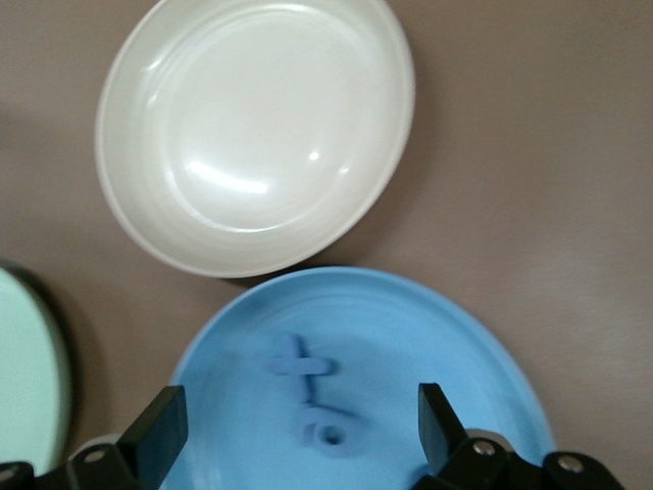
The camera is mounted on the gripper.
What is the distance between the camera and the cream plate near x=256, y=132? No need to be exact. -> 0.25 metres from the camera.
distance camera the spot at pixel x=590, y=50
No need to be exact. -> About 0.21 metres from the camera.
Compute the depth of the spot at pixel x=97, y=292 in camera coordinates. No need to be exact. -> About 0.27 metres.
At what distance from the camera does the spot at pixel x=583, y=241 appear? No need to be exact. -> 0.20 metres or so.
